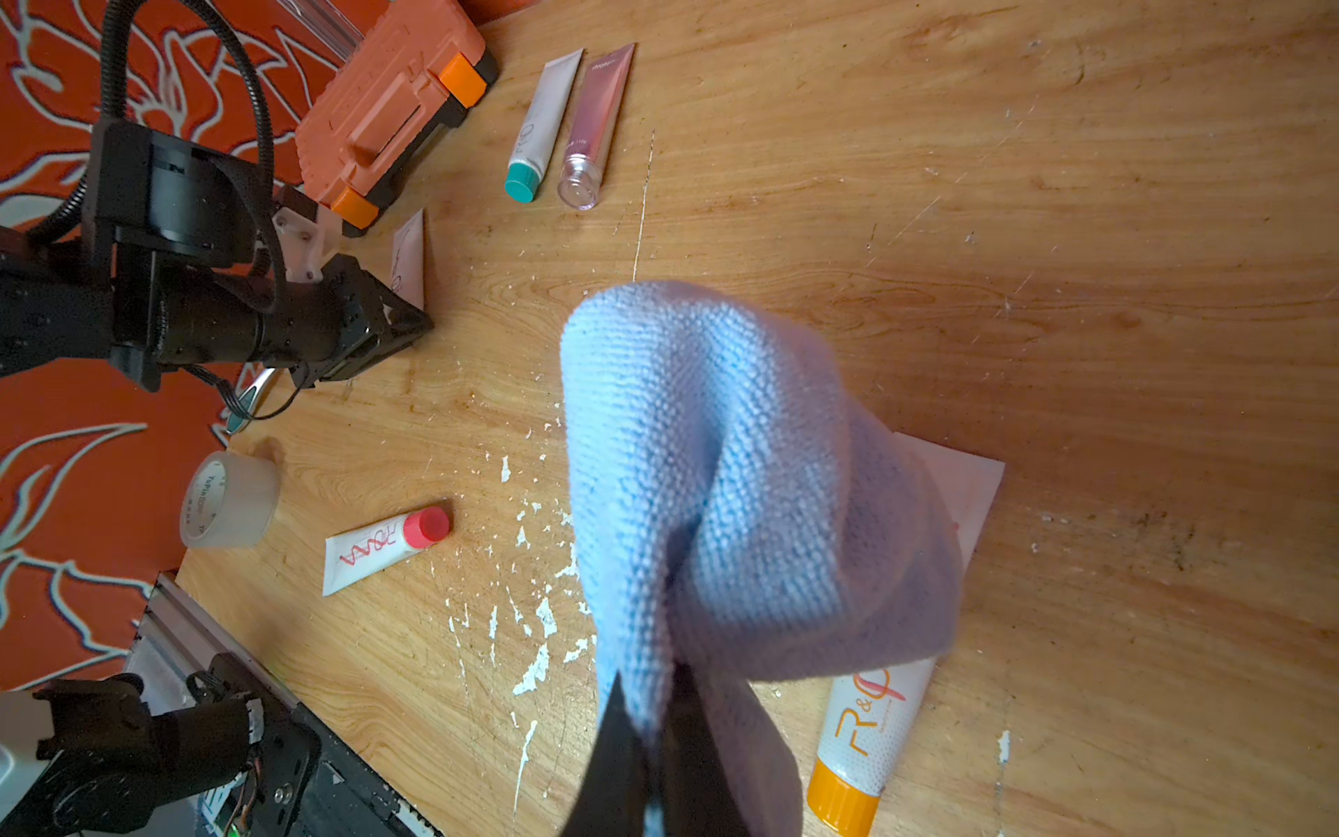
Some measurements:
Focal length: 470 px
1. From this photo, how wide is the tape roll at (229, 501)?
99 mm.
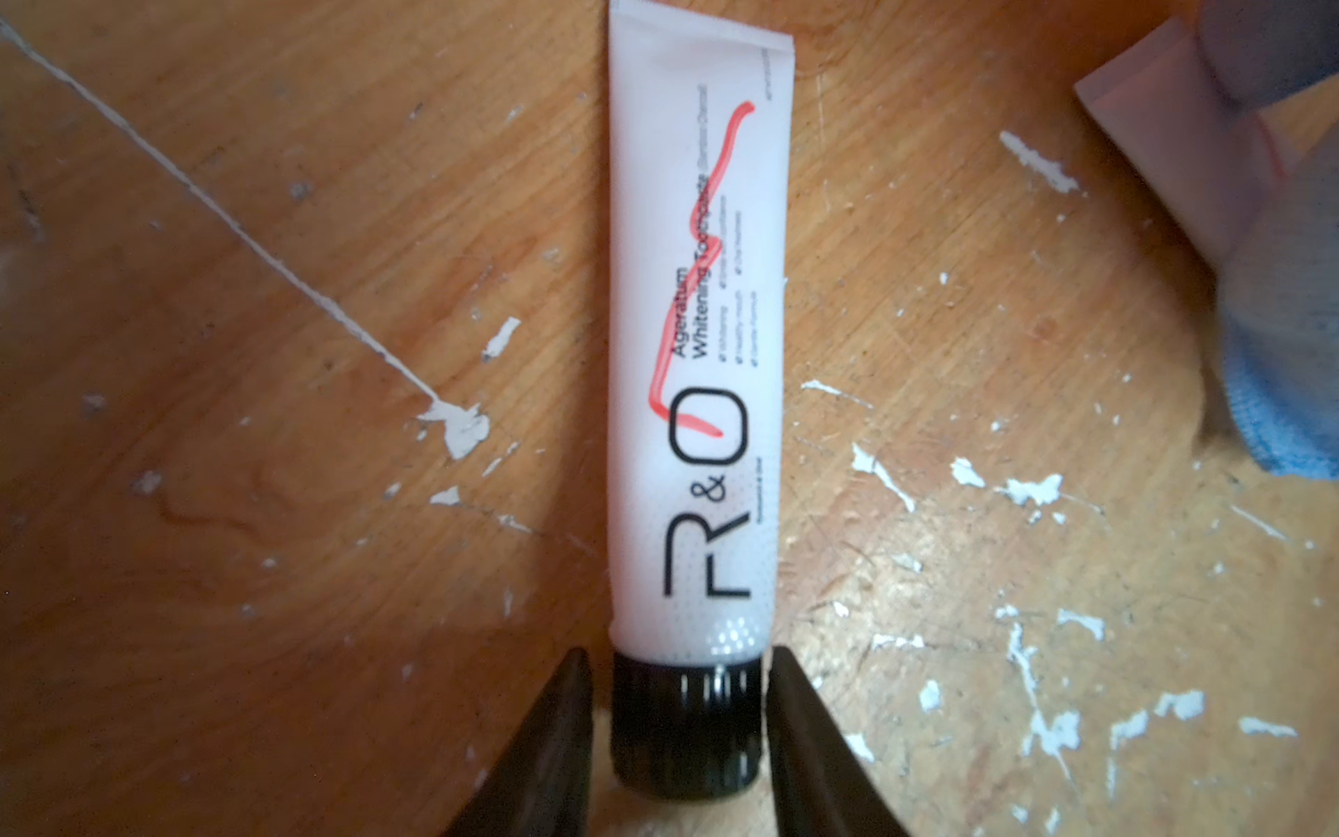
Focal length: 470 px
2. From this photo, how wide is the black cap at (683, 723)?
27 mm.
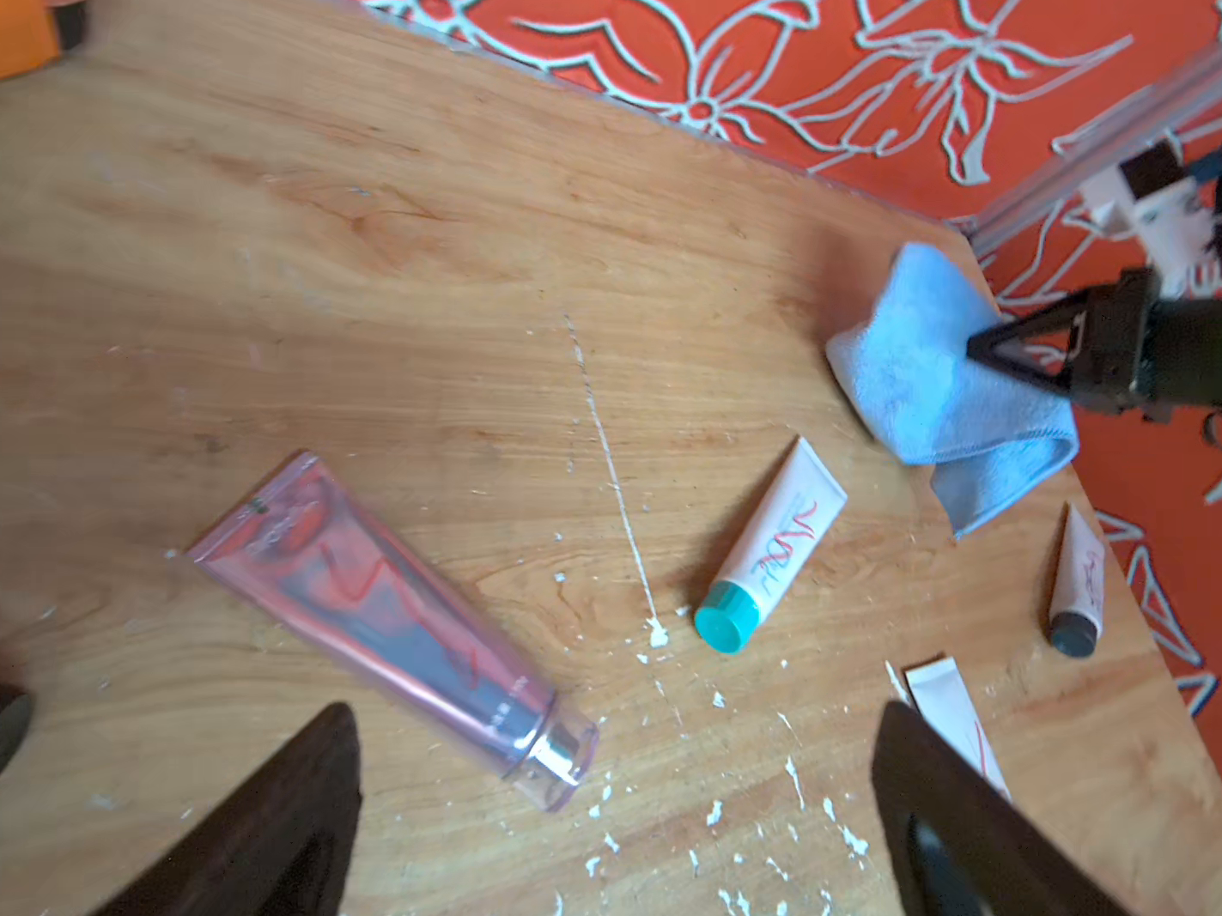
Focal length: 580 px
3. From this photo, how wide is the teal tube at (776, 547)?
39 mm.
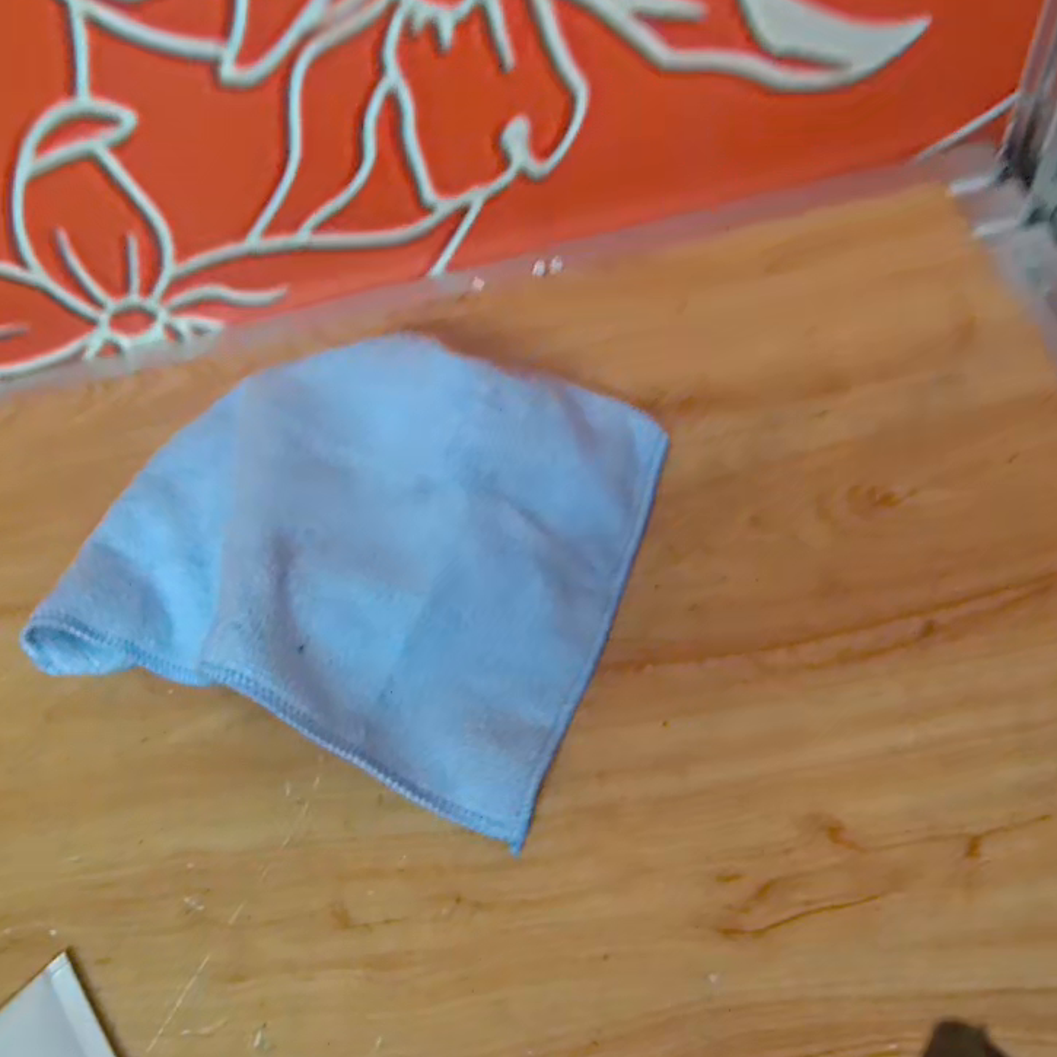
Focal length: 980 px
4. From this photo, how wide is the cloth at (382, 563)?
206 mm.
